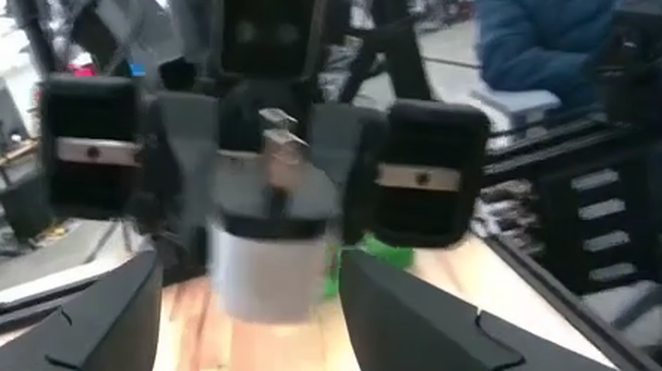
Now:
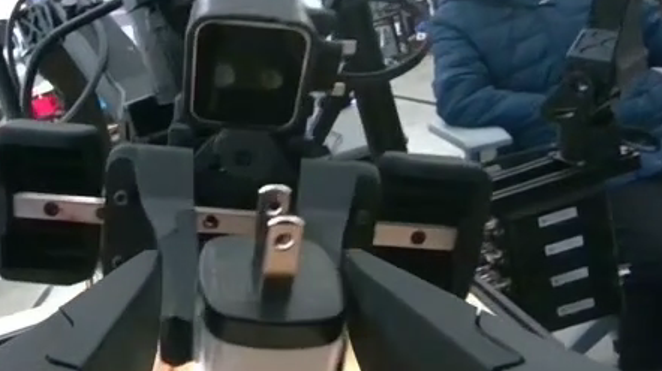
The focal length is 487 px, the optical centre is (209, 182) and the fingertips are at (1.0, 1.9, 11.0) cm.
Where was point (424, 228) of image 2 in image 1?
[429, 169]
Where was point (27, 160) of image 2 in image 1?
[72, 110]
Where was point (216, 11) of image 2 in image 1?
out of view
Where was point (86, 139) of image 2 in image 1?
[122, 90]
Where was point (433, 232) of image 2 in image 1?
[437, 174]
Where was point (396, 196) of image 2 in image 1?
[403, 140]
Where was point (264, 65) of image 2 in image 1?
[281, 20]
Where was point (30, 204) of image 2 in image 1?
[74, 148]
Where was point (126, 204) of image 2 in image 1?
[157, 146]
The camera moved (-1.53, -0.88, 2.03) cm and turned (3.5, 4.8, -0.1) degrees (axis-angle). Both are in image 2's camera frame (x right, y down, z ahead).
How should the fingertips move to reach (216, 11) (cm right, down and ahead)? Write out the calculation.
In image 1: out of view, so can't triangulate
Depth ≈ 17.7 cm
Right of the camera = (x − centre x) × depth ÷ focal length = (216 − 209) × 17.7 ÷ 487 = 0.3 cm
Down from the camera = (y − centre y) × depth ÷ focal length = (11 − 182) × 17.7 ÷ 487 = -6.2 cm
From the fingertips = (right, down, depth) − fingertips = (0.3, -6.2, 17.7) − (1.0, 1.9, 11.0) = (-0.7, -8.1, 6.7) cm
Between the fingers? no
